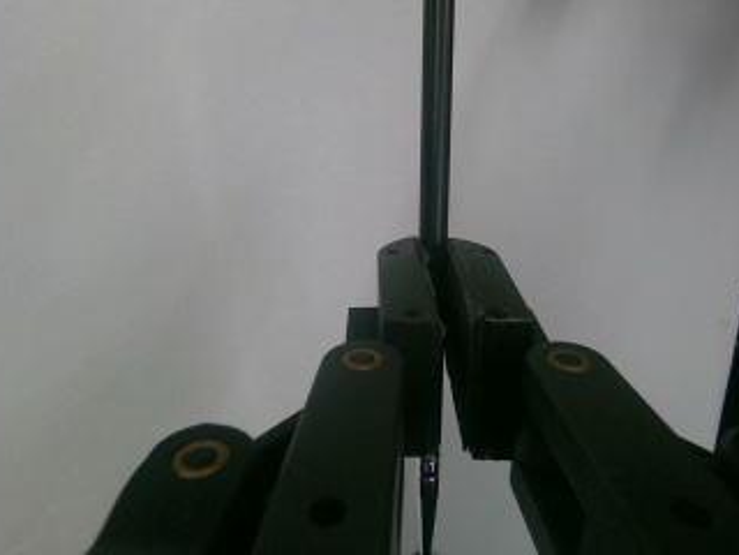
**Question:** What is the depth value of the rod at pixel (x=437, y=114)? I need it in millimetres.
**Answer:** The rod at pixel (x=437, y=114) lies at roughly 106 mm from the camera.

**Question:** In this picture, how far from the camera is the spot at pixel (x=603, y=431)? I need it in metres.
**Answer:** In camera coordinates, the spot at pixel (x=603, y=431) has a depth of 0.060 m.

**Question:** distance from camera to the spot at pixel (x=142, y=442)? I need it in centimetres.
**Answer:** The spot at pixel (x=142, y=442) lies at roughly 16.2 cm from the camera.

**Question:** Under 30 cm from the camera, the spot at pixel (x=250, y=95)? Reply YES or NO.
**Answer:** YES

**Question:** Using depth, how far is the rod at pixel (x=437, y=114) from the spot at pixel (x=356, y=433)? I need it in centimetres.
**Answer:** Measured in 3D, the distance from the rod at pixel (x=437, y=114) to the spot at pixel (x=356, y=433) is 7.2 cm.

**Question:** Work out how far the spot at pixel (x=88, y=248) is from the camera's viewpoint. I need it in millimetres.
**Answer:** Measured from the camera, the spot at pixel (x=88, y=248) is 170 mm away.

